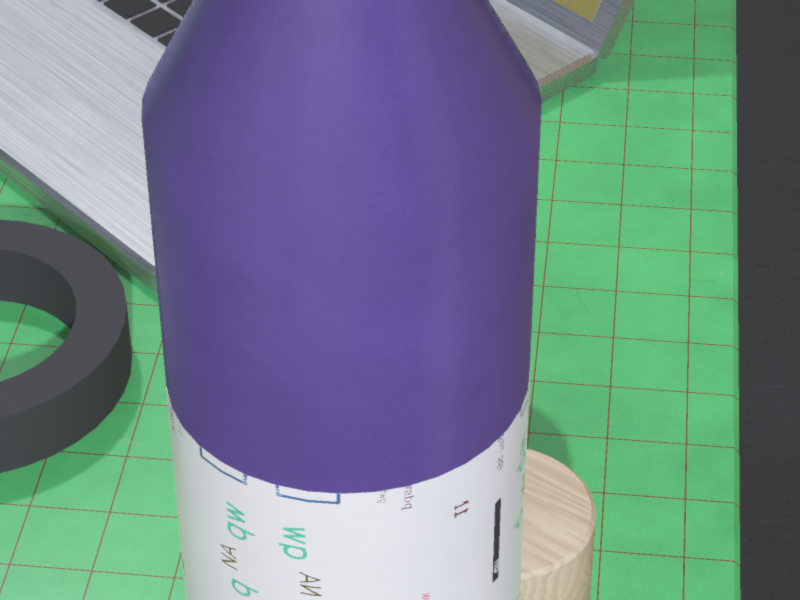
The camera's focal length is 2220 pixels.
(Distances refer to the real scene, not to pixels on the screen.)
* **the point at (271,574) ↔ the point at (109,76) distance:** 41 centimetres
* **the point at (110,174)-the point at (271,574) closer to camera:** the point at (271,574)
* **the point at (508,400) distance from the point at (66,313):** 31 centimetres
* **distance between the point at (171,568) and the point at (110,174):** 20 centimetres
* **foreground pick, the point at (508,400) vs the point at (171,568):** the point at (508,400)
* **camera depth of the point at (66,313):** 79 centimetres
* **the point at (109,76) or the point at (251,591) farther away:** the point at (109,76)
